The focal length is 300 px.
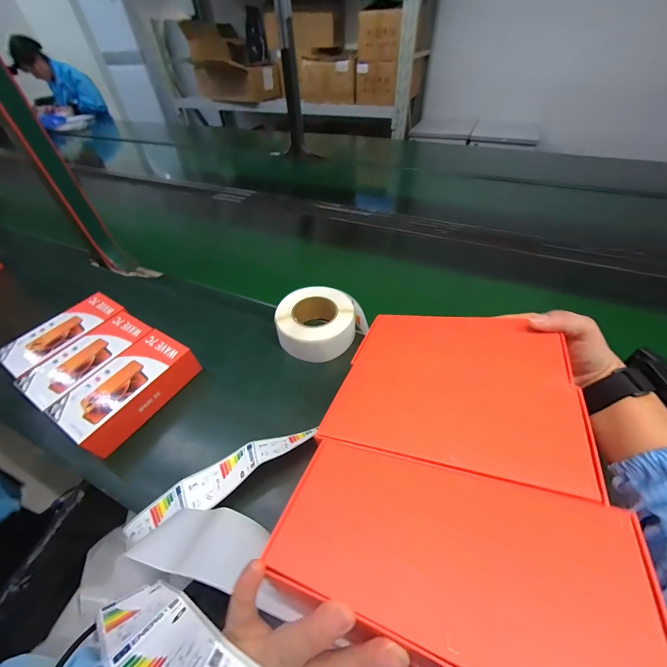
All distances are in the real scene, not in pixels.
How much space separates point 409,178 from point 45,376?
220.1 centimetres

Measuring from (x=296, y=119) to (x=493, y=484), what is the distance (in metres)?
1.48

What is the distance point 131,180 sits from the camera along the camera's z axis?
49.67 inches

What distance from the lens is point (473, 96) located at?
213.5 cm

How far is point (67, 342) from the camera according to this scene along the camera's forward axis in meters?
0.51

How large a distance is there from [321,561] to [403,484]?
69mm

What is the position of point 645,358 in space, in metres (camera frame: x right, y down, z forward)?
(0.300, 0.024, 0.290)

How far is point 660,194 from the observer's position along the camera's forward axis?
1.27m

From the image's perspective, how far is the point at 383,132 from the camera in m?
1.87

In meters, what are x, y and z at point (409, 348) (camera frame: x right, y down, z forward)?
(0.079, 0.016, 0.310)

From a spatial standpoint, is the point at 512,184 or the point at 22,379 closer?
the point at 22,379

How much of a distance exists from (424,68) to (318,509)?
2.77 metres

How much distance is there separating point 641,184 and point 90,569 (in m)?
2.23

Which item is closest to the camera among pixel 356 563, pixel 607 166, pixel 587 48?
pixel 356 563

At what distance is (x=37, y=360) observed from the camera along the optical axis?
1.564 ft

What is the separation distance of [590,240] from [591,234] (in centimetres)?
2.8

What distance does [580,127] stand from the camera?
6.703ft

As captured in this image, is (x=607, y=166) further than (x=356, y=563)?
Yes

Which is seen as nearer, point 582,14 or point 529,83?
point 582,14

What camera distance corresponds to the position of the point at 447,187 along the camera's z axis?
1.97 metres

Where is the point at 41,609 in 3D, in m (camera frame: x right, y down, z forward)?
(-0.464, 0.438, 0.478)

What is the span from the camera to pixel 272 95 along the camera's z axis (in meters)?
2.16

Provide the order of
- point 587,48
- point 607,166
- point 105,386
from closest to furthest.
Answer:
point 105,386 < point 607,166 < point 587,48
